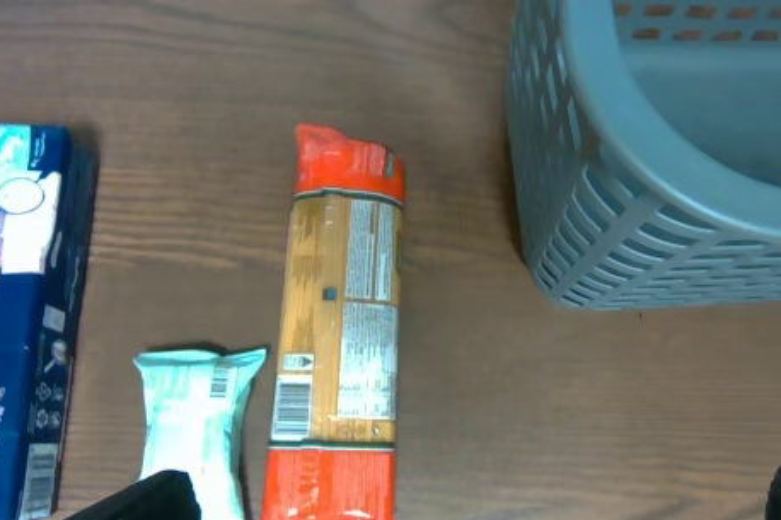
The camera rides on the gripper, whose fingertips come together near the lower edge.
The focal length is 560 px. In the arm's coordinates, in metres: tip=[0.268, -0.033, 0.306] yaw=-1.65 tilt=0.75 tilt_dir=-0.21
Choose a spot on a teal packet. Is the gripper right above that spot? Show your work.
Teal packet: at (200, 381)
Spot straight below the gripper: (402, 478)
Gap right in the image ≈ -0.136 m
Gap up in the image ≈ 0.059 m
Image right, in the arm's axes = (cos(yaw), sin(yaw)) = (cos(-1.65), sin(-1.65)) = (-0.079, -0.997)
Image up, in the arm's axes = (-sin(yaw), cos(yaw)) = (0.997, -0.079)
Move = gap right × image right + gap up × image up = -0.136 × (-0.079, -0.997) + 0.059 × (0.997, -0.079) = (0.070, 0.131) m
Target = tip + move = (0.268, -0.033) + (0.070, 0.131) = (0.338, 0.098) m
Distance to move = √(0.070² + 0.131²) = 0.149 m
Lined up (within 0.02 m)? 0.149 ≥ 0.02, so no
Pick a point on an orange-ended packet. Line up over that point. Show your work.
Orange-ended packet: at (328, 496)
Spot straight below the gripper: (402, 478)
Gap right in the image ≈ -0.048 m
Gap up in the image ≈ -0.013 m
Image right, in the arm's axes = (cos(yaw), sin(yaw)) = (cos(-1.65), sin(-1.65)) = (-0.079, -0.997)
Image up, in the arm's axes = (-sin(yaw), cos(yaw)) = (0.997, -0.079)
Move = gap right × image right + gap up × image up = -0.048 × (-0.079, -0.997) + (-0.013) × (0.997, -0.079) = (-0.009, 0.049) m
Target = tip + move = (0.268, -0.033) + (-0.009, 0.049) = (0.259, 0.016) m
Distance to move = √((-0.009)² + 0.049²) = 0.050 m
Lined up to begin with (within 0.02 m)? 0.050 ≥ 0.02, so no
